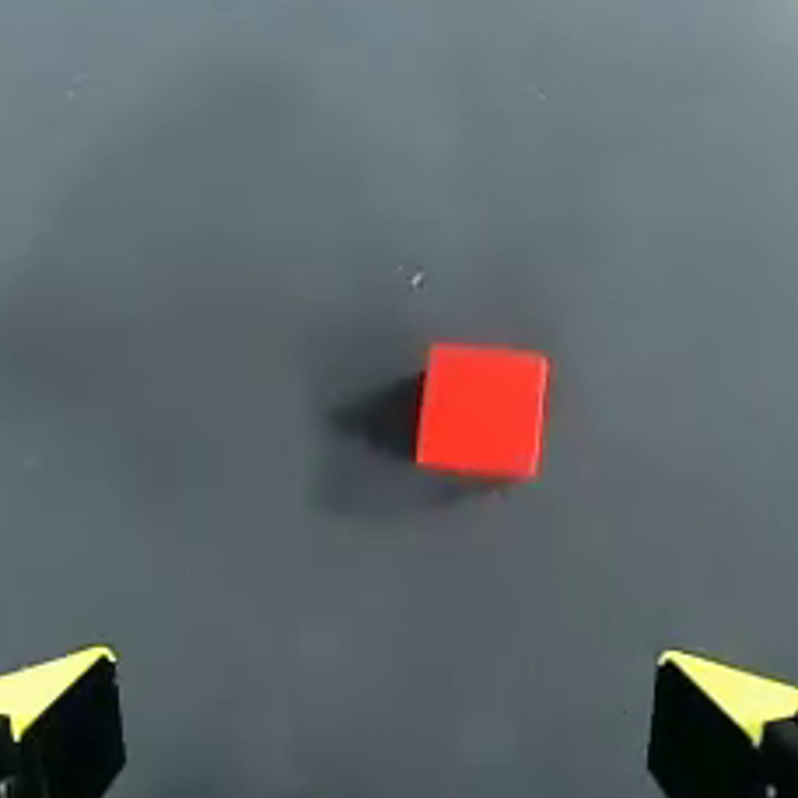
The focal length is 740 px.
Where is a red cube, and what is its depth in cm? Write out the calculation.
Position in the image: (481, 397)
Edge pixels: (477, 472), (488, 347)
Span in pixels = sqrt((488 - 477)^2 + (472 - 347)^2) = 125 px
True span ≈ 3.2 cm
Distance = focal length * true span / span in pixels = 740 * 3.2 / 125 = 18.9 cm
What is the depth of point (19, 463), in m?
0.23
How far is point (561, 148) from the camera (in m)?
0.22
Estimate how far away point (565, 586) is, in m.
0.20
